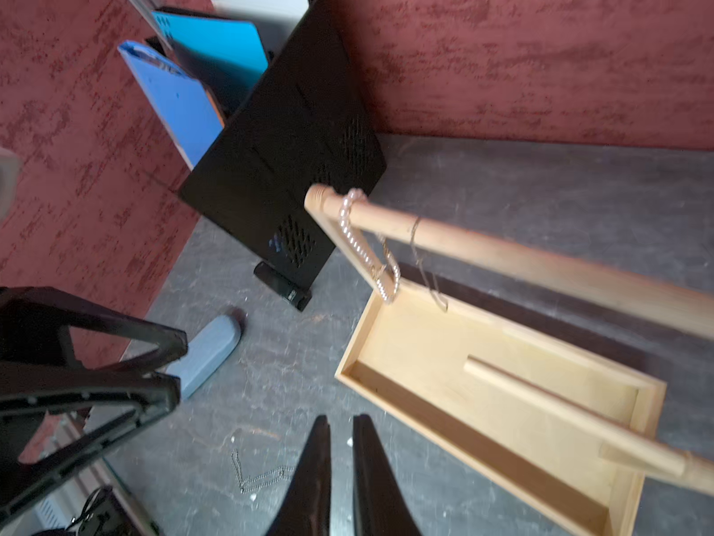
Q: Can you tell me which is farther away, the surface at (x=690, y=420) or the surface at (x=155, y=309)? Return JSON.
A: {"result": "surface at (x=155, y=309)"}
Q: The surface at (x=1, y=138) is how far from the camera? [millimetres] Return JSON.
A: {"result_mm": 422}
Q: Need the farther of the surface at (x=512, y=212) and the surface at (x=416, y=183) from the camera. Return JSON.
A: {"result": "surface at (x=416, y=183)"}
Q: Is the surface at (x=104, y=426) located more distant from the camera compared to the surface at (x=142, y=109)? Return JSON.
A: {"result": false}
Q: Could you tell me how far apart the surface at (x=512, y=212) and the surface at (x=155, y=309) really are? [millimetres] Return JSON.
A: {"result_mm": 689}
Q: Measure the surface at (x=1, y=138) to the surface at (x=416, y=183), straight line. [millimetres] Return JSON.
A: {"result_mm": 650}
